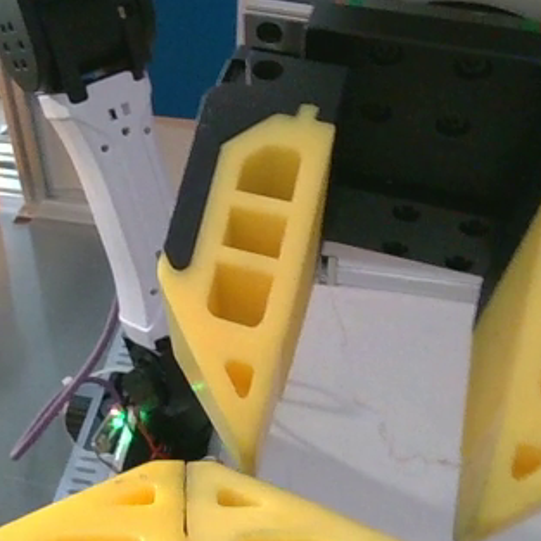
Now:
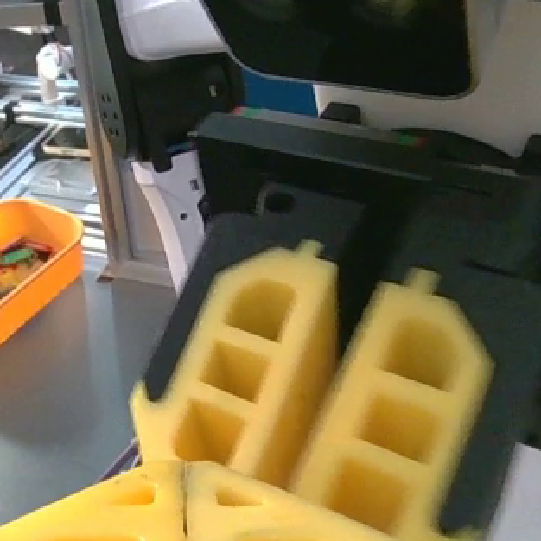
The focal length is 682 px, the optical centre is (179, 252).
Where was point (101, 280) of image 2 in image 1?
[18, 222]
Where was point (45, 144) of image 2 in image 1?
out of view
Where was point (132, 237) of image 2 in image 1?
[47, 175]
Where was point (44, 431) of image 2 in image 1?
out of view
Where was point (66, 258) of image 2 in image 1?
out of view
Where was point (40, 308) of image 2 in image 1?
out of view
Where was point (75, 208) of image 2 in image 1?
out of view
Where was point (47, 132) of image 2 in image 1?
out of view
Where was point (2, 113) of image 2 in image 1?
out of view
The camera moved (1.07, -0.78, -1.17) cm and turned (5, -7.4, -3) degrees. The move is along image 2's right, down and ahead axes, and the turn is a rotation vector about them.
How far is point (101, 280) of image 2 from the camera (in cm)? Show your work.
Same point in image 1: (18, 222)
Lens distortion: small
Without the rotation = (18, 222) rotated by (-5, 7.4, 3) degrees = (109, 276)
Shift in x = 109 - 101 = 8 px, too small to triangulate
Depth: about 87.6 cm
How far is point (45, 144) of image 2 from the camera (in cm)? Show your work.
Same point in image 1: out of view, so can't triangulate
Depth: about 116.3 cm
